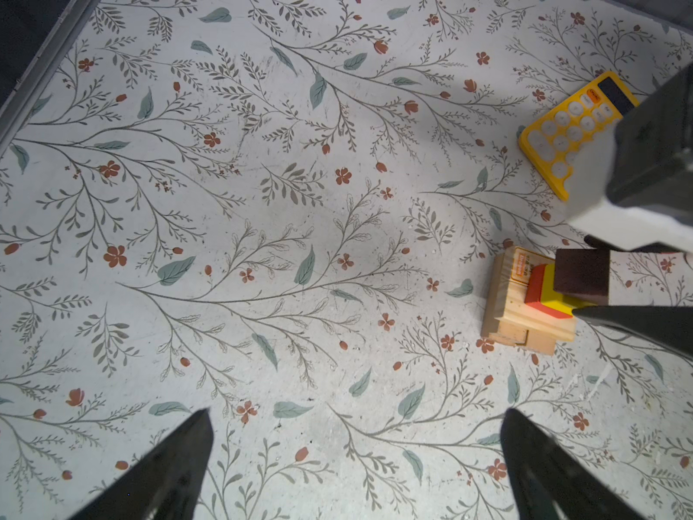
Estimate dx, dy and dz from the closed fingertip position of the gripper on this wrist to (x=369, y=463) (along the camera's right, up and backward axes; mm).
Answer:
(16, -104, -143)

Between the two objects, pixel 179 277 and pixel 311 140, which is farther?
pixel 311 140

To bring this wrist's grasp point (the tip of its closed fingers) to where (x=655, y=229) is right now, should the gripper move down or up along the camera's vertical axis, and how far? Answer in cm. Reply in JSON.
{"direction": "up", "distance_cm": 6.0}

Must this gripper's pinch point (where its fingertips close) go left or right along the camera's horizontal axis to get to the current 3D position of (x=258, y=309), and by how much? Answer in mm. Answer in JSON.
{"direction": "left", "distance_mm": 78}

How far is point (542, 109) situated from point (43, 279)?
0.504 metres

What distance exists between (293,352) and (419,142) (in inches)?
8.94

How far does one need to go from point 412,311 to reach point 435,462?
0.117 meters

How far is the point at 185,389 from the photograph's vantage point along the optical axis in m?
0.239

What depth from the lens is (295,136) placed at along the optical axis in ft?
0.952

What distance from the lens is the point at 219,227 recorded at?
267 millimetres

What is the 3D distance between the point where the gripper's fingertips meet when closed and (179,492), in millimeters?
51

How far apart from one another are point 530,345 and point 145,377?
0.313m

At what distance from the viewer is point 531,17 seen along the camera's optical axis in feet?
1.131

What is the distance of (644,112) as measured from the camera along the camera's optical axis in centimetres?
8.8

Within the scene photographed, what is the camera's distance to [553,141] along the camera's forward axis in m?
0.298

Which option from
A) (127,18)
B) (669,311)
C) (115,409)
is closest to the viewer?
(669,311)

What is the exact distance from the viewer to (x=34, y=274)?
0.248 metres

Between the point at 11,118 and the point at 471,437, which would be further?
the point at 11,118

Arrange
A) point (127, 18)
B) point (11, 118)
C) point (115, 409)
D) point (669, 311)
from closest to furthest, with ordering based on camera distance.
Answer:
1. point (669, 311)
2. point (115, 409)
3. point (11, 118)
4. point (127, 18)

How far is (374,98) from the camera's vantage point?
30.6 cm

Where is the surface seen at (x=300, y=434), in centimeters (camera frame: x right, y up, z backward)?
(-3.7, -13.2, -23.8)

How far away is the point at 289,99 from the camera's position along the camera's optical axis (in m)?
0.298

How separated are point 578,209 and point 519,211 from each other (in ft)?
0.695

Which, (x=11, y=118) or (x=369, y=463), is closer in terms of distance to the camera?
(x=369, y=463)

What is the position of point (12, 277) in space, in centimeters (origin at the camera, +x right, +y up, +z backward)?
(-27.2, -1.3, -24.6)

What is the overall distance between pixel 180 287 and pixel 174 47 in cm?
23.0

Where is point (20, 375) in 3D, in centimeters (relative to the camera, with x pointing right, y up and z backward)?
(-25.1, -8.3, -23.3)
